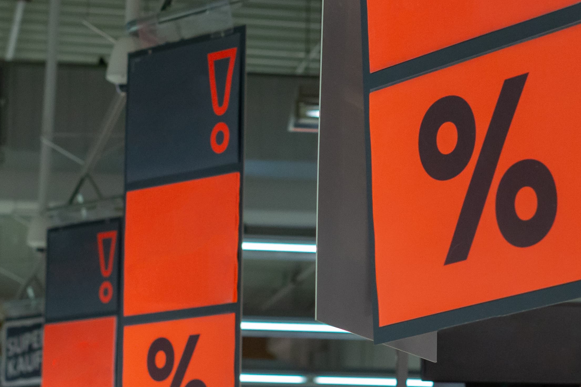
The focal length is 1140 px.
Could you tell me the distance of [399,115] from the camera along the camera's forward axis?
2137mm

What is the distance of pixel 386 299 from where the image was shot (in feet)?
6.98

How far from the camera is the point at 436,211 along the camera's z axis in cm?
206

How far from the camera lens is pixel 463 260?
78.9 inches

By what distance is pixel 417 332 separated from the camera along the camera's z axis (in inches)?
81.0

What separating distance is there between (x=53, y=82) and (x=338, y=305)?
9699mm

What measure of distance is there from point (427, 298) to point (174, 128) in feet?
11.8

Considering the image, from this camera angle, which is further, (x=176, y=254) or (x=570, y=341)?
(x=570, y=341)

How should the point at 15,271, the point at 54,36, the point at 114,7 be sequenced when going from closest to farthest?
the point at 54,36
the point at 114,7
the point at 15,271

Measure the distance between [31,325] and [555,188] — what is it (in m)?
10.5

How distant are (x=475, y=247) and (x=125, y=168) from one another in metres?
3.88

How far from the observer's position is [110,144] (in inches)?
521

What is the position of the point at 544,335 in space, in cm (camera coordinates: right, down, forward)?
(147, 82, 661)

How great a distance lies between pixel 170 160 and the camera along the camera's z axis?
5.50m

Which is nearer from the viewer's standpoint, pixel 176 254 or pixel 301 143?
pixel 176 254

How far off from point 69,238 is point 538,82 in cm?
664

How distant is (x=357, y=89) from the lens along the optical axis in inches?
98.2

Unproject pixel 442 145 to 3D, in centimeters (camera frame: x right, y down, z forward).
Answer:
(27, -9, 206)

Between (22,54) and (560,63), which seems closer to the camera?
(560,63)

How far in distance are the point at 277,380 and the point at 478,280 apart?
12.2m

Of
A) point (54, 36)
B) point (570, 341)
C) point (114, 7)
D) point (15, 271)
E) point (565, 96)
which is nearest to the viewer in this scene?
point (565, 96)

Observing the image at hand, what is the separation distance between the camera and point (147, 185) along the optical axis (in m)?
5.58

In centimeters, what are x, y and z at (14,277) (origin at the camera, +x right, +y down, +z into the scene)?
(-419, 128, 1724)
